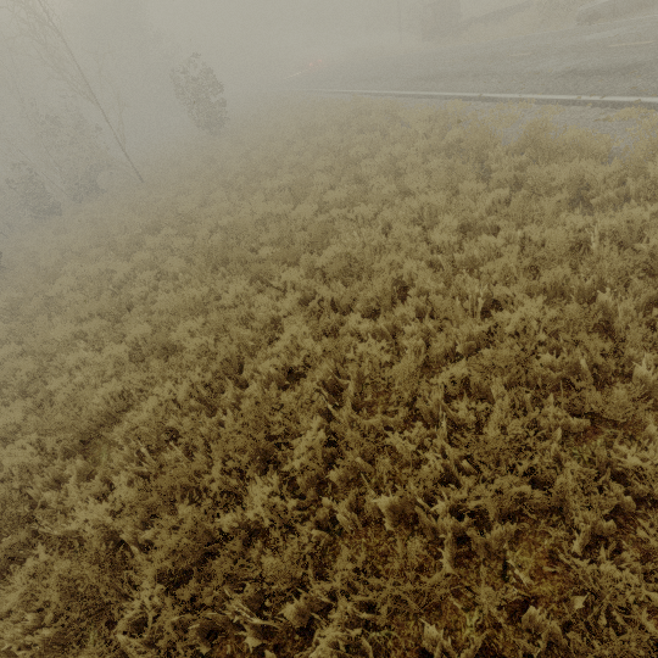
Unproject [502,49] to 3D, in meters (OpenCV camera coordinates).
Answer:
(7.98, -12.82, 17.86)

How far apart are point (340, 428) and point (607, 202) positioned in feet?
18.7

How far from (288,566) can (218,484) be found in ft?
3.90

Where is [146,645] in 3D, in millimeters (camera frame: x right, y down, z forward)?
(-1595, 2777, 3429)

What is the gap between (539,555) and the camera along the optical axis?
3.08 m

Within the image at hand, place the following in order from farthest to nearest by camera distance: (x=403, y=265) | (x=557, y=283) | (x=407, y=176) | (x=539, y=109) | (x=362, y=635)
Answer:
(x=539, y=109), (x=407, y=176), (x=403, y=265), (x=557, y=283), (x=362, y=635)

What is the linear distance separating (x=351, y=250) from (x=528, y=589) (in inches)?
237

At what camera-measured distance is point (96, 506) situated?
4411mm

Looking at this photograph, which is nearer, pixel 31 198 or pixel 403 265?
pixel 403 265

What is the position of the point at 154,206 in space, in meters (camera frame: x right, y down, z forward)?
(-7.08, -4.96, 16.08)

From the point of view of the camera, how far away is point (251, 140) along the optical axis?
21.8 m

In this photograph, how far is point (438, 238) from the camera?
263 inches

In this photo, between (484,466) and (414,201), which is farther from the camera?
(414,201)

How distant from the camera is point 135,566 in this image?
12.9 feet

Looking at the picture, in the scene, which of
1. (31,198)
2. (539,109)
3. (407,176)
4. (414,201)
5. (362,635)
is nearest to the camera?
(362,635)

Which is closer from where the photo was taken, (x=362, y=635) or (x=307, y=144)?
(x=362, y=635)

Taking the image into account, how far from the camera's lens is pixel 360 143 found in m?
12.7

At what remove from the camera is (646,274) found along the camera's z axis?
4.99 meters

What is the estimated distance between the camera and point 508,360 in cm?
407

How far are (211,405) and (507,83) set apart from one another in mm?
14228

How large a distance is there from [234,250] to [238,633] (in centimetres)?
726
